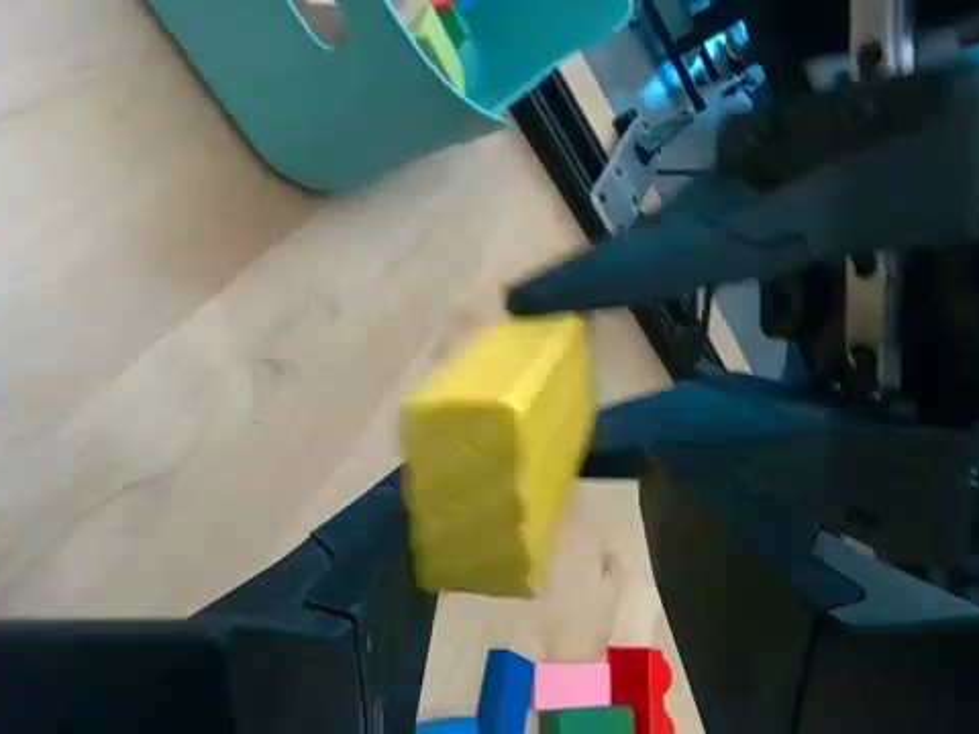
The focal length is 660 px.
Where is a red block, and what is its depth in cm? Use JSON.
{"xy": [639, 665], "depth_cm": 41.4}
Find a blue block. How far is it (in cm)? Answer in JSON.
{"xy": [508, 673], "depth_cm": 34.6}
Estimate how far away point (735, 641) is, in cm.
7.4
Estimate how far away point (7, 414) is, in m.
0.218
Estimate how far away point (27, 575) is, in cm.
21.2
